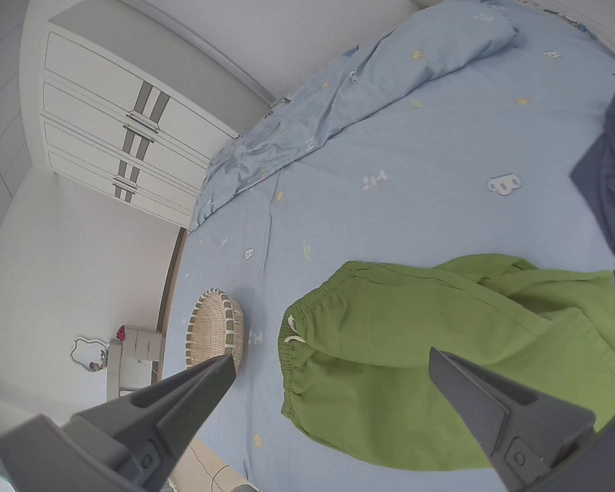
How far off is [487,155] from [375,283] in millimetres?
276

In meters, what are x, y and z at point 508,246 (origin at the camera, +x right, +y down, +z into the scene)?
(0.256, -0.002, 0.198)

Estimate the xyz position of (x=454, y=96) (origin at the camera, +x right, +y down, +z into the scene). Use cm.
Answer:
(29.7, -31.5, 31.8)

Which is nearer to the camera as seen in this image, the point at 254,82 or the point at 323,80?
the point at 323,80

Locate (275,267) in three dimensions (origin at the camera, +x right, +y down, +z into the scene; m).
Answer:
(-0.078, 0.051, 0.502)

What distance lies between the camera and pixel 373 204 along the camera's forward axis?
1.218 feet

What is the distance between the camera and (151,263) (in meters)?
2.70

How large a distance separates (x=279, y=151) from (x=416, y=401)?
0.71m

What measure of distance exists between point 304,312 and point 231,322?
0.666 ft

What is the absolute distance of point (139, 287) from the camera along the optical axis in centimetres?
251.4

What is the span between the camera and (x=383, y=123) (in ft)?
1.41

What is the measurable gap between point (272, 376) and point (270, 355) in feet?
0.14

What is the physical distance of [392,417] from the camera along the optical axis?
20.9cm

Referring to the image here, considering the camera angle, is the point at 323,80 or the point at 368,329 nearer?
the point at 368,329

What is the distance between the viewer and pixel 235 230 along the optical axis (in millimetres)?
736

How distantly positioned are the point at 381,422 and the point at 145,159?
75.40 inches

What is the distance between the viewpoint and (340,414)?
0.24 meters

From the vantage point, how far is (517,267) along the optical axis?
0.18 meters

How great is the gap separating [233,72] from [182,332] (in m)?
1.64

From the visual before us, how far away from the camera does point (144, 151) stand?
1.22 m

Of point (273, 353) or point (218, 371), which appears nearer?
point (218, 371)

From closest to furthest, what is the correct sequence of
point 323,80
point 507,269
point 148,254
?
point 507,269 → point 323,80 → point 148,254

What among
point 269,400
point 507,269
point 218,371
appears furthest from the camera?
point 269,400
